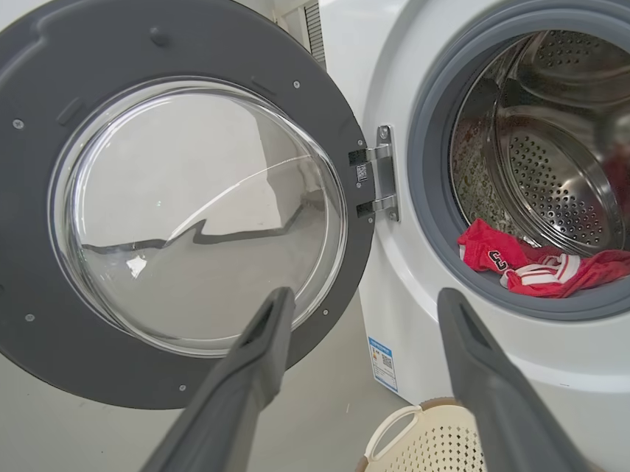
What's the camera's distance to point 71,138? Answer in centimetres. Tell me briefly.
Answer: Looks like 36.1 centimetres.
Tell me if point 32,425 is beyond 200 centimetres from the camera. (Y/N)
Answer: N.
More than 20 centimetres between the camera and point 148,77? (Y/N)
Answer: Y.
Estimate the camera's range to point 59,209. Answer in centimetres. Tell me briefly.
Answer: Close to 36.6 centimetres.
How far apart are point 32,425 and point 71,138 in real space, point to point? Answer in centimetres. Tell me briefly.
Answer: Best guess: 68.9 centimetres.
